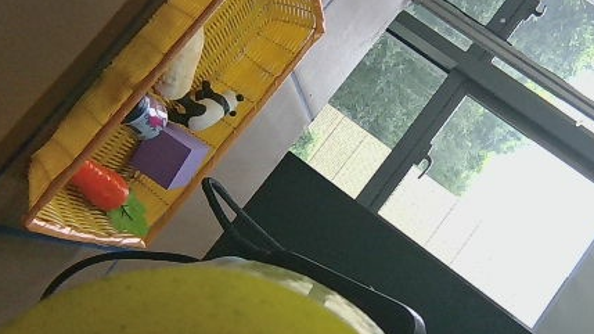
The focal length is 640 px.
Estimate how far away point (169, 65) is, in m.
0.633
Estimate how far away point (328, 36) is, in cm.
119.7
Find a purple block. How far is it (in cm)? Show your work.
Position in the image: (169, 157)
Edges: (154, 179), (187, 130)
Apparent size = √((187 − 154)² + (179 − 130)²) = 59 px
Actual size ≈ 7.5 cm
Depth = focal length × actual size ÷ apparent size = 640 × 7.5 ÷ 59 = 81.4 cm
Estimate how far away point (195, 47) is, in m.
0.679
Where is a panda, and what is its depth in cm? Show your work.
Position in the image: (202, 107)
Edges: (193, 131), (213, 89)
Apparent size = √((213 − 193)² + (131 − 89)²) = 47 px
Actual size ≈ 5.9 cm
Depth = focal length × actual size ÷ apparent size = 640 × 5.9 ÷ 47 = 80.3 cm
